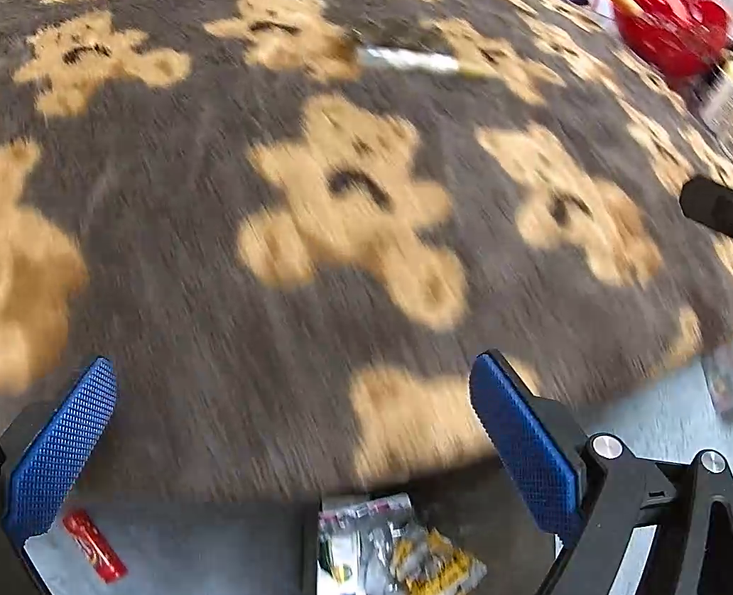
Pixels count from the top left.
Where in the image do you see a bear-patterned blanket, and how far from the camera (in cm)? (188, 202), 17 cm
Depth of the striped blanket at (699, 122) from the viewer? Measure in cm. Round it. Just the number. not in the image
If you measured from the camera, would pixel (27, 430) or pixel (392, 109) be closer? pixel (27, 430)
